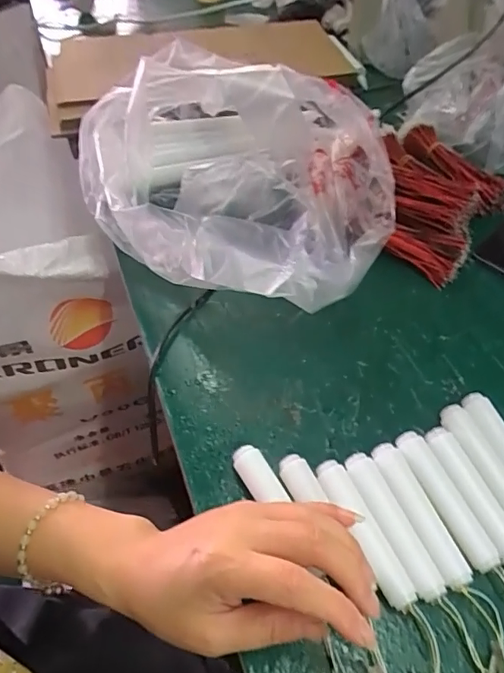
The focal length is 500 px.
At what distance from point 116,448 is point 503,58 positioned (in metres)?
0.858

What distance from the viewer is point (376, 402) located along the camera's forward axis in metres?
0.369

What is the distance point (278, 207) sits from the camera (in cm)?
40.7

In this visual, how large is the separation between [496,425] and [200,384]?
21.3cm

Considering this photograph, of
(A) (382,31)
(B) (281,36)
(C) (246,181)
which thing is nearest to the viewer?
(C) (246,181)

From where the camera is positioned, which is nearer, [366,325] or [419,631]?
[419,631]

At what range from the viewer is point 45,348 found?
645 millimetres

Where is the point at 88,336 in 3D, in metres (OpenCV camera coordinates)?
(-0.215, 0.000, 0.652)

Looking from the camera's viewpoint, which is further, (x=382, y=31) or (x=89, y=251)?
(x=382, y=31)

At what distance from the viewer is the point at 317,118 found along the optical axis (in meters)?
0.583

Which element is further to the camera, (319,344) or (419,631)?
(319,344)

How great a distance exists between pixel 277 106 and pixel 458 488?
1.249 ft

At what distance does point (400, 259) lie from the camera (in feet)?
1.511

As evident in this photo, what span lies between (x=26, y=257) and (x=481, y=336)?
1.396ft

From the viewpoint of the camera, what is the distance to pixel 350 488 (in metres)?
0.318

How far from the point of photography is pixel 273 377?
38.8 centimetres

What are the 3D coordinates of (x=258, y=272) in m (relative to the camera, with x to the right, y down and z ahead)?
(0.005, -0.047, 0.364)

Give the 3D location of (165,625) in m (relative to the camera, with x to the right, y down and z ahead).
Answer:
(-0.044, 0.148, 0.254)

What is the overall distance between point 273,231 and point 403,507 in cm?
21.2

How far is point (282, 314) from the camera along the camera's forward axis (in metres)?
0.428

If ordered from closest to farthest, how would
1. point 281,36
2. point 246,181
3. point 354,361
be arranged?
point 354,361, point 246,181, point 281,36

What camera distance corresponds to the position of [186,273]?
40.7cm

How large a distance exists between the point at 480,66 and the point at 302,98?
18.0 centimetres
